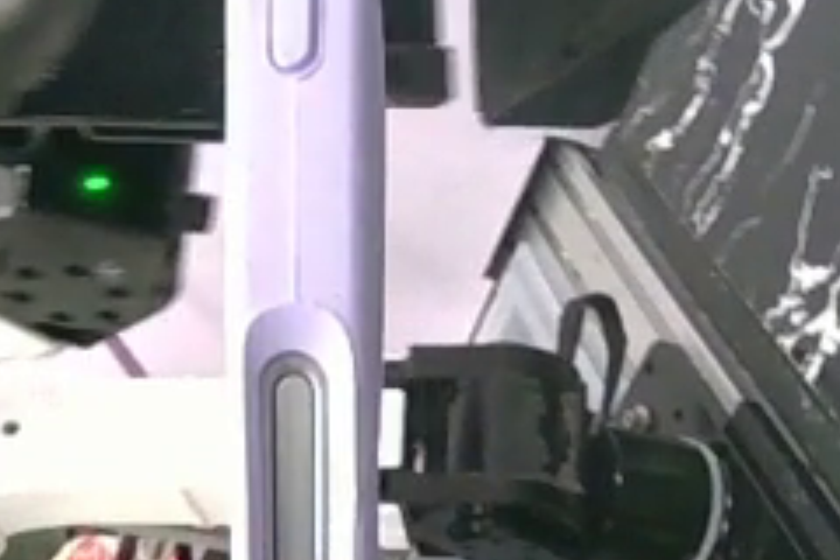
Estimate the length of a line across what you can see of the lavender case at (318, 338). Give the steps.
Physical size ≈ 1.2 cm
Edges: (228, 338), (378, 339)
Size in pixels = sqrt((378 - 228)^2 + (339 - 338)^2) = 150 px
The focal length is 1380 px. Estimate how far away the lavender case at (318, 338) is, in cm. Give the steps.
Depth = focal length * physical size / size in pixels = 1380 * 1.2 / 150 = 11.0 cm
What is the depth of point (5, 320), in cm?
38.5
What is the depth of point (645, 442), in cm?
56.2
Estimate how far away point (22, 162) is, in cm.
32.7
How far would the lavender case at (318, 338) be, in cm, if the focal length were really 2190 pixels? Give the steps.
Depth = focal length * physical size / size in pixels = 2190 * 1.2 / 150 = 17.5 cm
